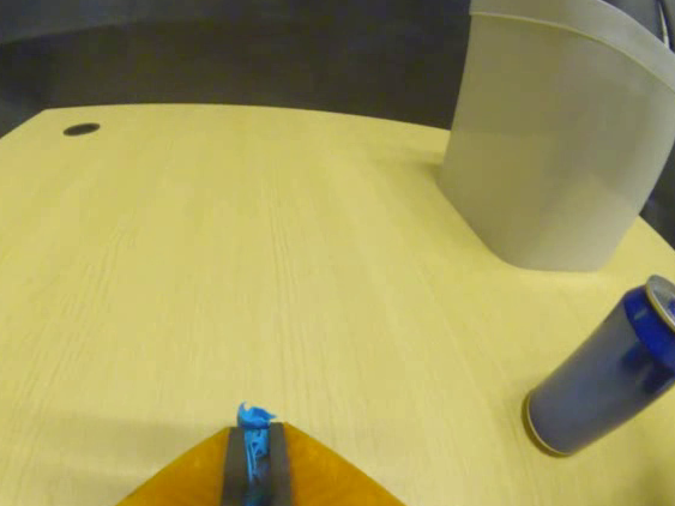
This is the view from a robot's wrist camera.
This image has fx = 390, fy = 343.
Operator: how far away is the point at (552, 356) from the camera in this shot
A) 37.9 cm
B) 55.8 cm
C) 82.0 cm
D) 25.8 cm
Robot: D)
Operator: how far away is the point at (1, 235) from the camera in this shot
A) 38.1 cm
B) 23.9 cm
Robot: B)
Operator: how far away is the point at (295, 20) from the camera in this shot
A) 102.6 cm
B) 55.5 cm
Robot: B)
